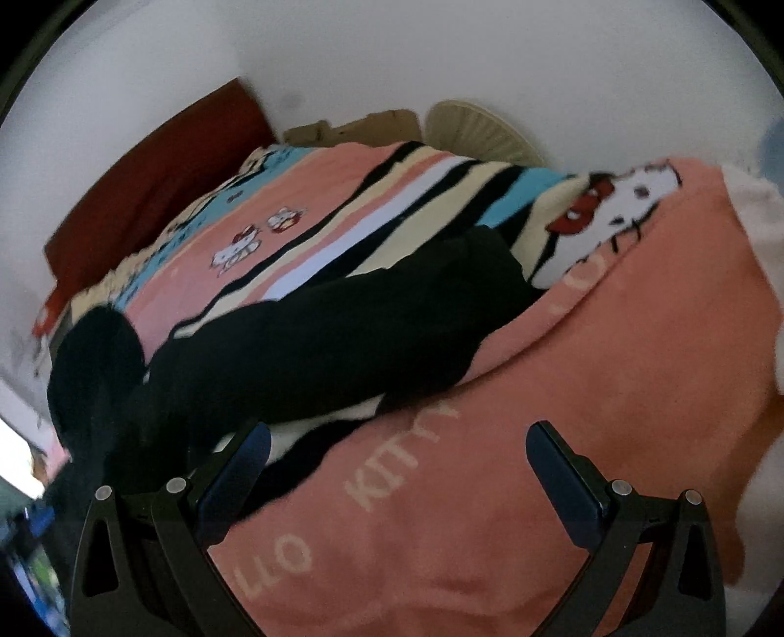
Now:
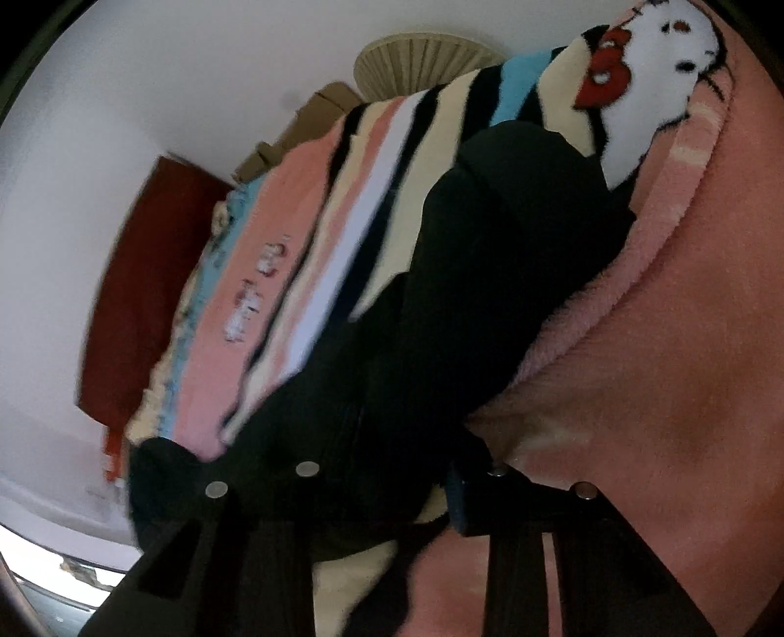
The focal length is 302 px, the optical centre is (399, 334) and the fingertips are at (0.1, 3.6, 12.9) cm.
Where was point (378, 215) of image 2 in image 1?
[380, 230]
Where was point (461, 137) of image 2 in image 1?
[464, 208]
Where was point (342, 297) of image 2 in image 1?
[324, 273]
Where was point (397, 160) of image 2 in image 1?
[416, 199]
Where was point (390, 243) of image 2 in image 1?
[375, 254]
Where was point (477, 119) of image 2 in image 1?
[483, 199]
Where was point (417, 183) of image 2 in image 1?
[419, 222]
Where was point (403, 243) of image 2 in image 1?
[383, 259]
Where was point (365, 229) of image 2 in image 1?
[368, 236]
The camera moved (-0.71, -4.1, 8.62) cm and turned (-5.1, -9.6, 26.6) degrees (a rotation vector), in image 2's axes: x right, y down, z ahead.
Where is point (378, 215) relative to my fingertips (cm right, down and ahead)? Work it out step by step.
In image 1: (380, 230)
Lens distortion: small
Corrected for the turn = (380, 230) rotated by (5.1, 9.6, -26.6) degrees = (377, 210)
Disparity in y = 210 − 215 = -5 px, too small to triangulate
Depth ≈ 28.0 cm
Right of the camera ≈ -2.0 cm
Down from the camera ≈ -11.7 cm
Offset = (right, down, depth) − fingertips = (-2.0, -11.7, 28.0) − (0.1, 3.6, 12.9) = (-2.1, -15.3, 15.1) cm
If I closed now, would that point be between the fingertips? no
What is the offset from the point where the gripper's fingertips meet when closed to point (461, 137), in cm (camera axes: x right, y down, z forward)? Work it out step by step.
In image 1: (464, 208)
Lens distortion: too large to triangulate
Depth ≈ 21.4 cm
Right of the camera ≈ 5.3 cm
Down from the camera ≈ -16.8 cm
Offset = (right, down, depth) − fingertips = (5.3, -16.8, 21.4) − (0.1, 3.6, 12.9) = (5.2, -20.4, 8.5) cm
If I closed now, would that point be between the fingertips? no
